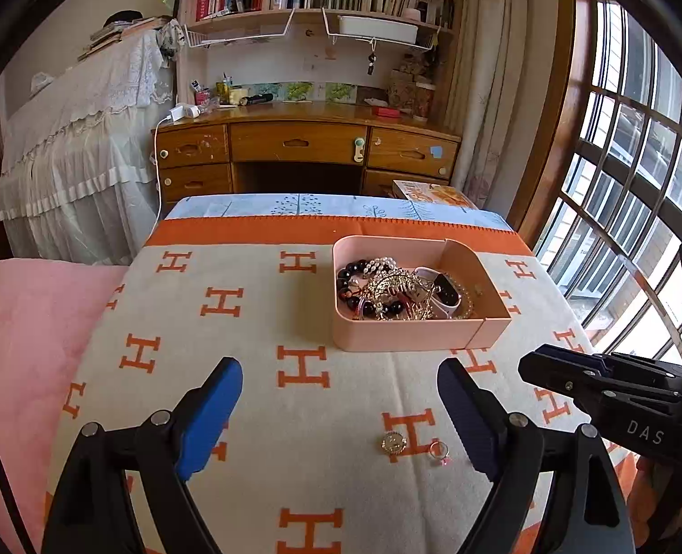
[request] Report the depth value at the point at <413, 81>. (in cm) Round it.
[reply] roughly 105cm
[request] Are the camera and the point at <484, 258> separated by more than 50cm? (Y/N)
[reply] N
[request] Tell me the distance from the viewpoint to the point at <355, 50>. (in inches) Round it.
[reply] roughly 41in
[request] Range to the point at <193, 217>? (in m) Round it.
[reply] roughly 0.41m
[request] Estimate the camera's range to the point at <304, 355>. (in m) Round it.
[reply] roughly 0.25m
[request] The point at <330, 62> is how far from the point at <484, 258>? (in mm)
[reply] roughly 1270mm
